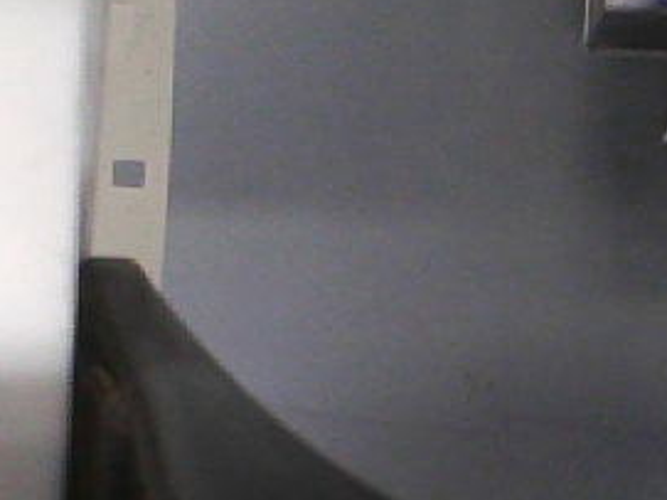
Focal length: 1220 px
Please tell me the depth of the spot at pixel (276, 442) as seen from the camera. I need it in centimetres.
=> 8.3 centimetres.
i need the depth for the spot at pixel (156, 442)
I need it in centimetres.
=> 7.9 centimetres.
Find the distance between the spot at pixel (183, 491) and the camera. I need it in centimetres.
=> 7.2 centimetres.
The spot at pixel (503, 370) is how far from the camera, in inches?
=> 38.2 inches.
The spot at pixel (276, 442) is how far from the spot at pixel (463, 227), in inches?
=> 35.4 inches.
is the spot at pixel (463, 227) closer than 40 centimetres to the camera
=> No.
